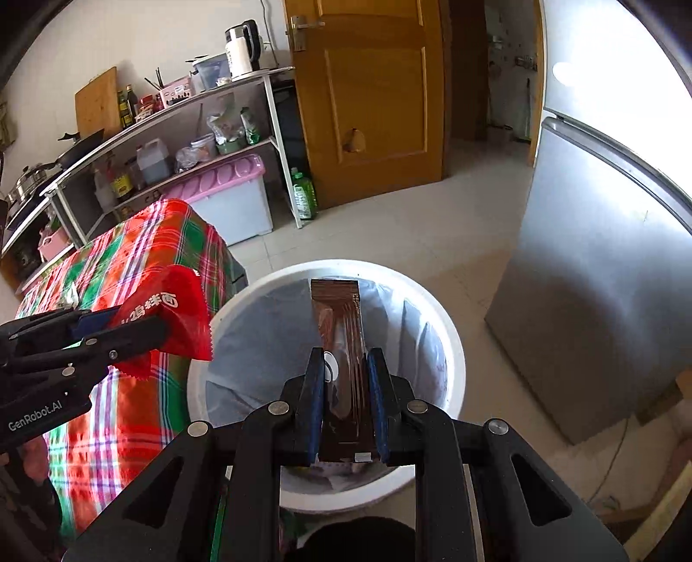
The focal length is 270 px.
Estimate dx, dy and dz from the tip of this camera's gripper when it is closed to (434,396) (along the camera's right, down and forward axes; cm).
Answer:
(8.1, 6.0, 9.1)

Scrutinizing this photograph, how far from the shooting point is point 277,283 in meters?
0.286

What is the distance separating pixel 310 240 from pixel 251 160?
494 millimetres

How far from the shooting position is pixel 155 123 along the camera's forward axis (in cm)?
71.3

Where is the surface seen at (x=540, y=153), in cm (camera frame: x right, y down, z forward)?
(36.4, -25.5, 34.2)

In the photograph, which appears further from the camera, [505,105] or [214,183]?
[505,105]

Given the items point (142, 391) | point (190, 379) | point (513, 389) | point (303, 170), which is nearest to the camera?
point (142, 391)

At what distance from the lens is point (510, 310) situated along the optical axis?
22.90 inches

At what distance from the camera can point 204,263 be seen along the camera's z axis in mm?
381

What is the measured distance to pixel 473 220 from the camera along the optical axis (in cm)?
114.5

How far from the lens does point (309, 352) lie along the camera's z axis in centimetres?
35.0

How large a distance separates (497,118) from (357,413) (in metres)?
3.216

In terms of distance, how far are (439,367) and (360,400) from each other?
14.3 centimetres

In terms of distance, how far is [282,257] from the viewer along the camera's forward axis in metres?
1.075

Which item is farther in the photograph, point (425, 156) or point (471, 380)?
point (425, 156)

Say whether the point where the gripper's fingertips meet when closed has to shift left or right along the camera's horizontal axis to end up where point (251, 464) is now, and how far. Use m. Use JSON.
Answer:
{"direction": "left", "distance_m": 0.024}

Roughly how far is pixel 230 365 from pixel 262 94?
1.367 m

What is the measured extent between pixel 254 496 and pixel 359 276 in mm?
252

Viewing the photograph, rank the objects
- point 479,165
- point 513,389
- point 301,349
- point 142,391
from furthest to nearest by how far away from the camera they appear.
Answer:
point 479,165 → point 513,389 → point 301,349 → point 142,391

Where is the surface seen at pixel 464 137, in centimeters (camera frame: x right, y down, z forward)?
(118.6, -151.3, 210.8)

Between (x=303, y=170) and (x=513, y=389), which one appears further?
(x=303, y=170)

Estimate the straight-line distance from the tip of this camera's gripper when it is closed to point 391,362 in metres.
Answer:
0.221

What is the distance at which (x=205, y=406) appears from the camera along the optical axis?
0.634 ft

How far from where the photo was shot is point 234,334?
26.3 cm

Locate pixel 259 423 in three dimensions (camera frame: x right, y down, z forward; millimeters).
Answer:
(-25, 39, 69)

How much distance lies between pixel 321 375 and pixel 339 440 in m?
0.027

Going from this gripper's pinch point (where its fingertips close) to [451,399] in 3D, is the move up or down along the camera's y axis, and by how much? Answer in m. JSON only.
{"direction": "down", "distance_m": 0.042}
